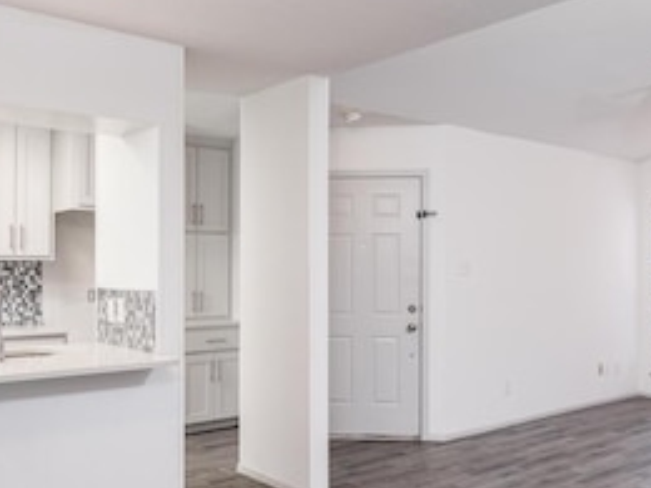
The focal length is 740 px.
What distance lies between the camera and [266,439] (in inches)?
176

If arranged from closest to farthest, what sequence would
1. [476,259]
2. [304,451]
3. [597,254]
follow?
[304,451] < [476,259] < [597,254]

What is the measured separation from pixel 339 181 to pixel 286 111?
1.51 metres

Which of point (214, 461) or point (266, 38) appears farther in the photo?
point (214, 461)

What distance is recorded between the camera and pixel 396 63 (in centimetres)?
450

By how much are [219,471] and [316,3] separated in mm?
3035

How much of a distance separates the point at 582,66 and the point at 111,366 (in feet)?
11.8

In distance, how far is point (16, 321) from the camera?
5.43 m

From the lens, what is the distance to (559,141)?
6.49 meters

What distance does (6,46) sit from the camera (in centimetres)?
315

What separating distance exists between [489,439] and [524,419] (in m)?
0.72

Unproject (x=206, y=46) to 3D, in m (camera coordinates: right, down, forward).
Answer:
(-0.56, -0.95, 3.63)

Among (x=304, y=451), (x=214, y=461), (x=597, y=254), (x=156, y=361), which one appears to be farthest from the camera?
(x=597, y=254)

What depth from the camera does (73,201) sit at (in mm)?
5212

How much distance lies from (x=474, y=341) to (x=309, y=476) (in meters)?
2.23

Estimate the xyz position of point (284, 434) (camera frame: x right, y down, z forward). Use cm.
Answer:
(-23, 112, 432)

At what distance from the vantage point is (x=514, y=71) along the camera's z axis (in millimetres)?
4892

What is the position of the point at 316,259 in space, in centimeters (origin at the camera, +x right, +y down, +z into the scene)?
(-4, 9, 414)

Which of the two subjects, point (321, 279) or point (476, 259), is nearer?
point (321, 279)

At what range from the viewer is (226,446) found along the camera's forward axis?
5.37 meters

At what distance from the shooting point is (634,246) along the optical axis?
7465mm

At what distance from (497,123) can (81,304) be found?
11.5 feet

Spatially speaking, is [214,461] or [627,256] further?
[627,256]
